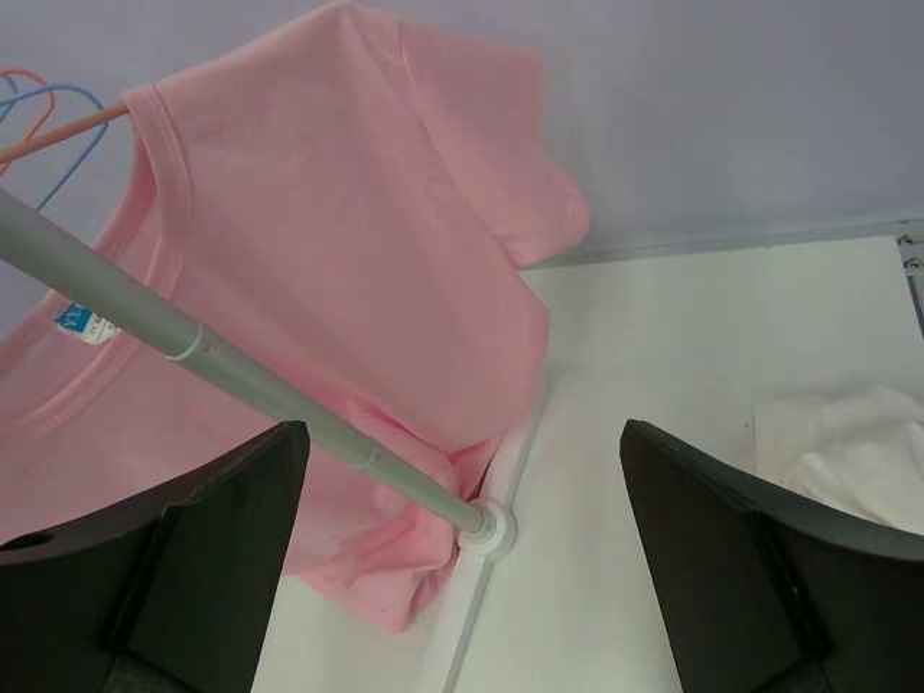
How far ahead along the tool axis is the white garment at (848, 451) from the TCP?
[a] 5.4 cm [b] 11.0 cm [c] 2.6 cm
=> [b] 11.0 cm
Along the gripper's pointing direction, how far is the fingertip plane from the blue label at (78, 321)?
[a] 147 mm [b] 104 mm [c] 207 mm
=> [b] 104 mm
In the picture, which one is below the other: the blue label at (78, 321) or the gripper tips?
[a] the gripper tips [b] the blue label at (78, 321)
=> [a] the gripper tips
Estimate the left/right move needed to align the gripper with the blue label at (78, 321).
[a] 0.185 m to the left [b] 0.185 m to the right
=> [a] 0.185 m to the left
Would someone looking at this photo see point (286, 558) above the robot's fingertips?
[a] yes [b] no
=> [b] no
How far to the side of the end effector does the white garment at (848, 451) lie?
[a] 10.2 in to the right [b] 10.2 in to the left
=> [a] 10.2 in to the right
